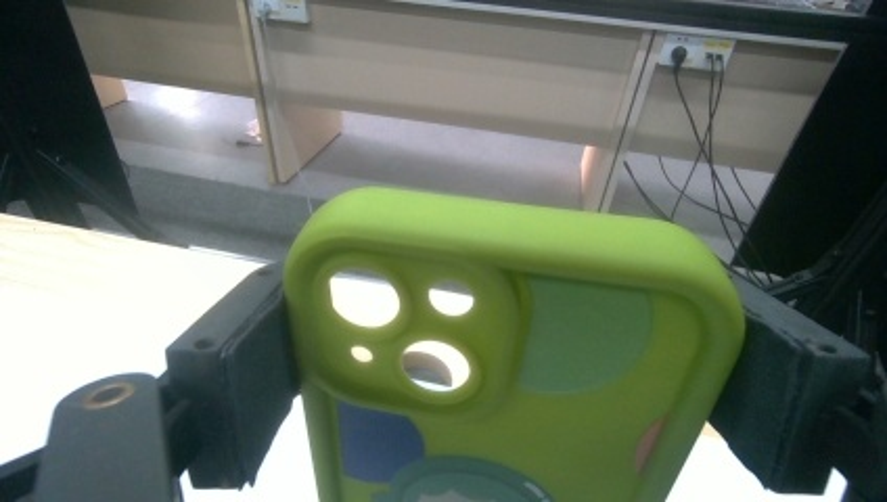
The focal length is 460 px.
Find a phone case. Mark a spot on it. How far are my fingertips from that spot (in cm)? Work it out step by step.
Where the fingertips would meet: at (479, 278), depth ≈ 11.2 cm
Phone case: at (519, 331), depth ≈ 7.7 cm
Forward = object depth - fingertip depth = 7.7 - 11.2 = -3.5 cm
Right of the fingertips ≈ 0.4 cm
Down from the fingertips ≈ 0.7 cm
Straight-line distance = sqrt(forward^2 + right^2 + down^2) = sqrt((-3.5)^2 + 0.4^2 + 0.7^2) = 3.6 cm
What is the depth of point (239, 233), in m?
1.499
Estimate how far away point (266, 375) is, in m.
0.075
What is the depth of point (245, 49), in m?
1.453
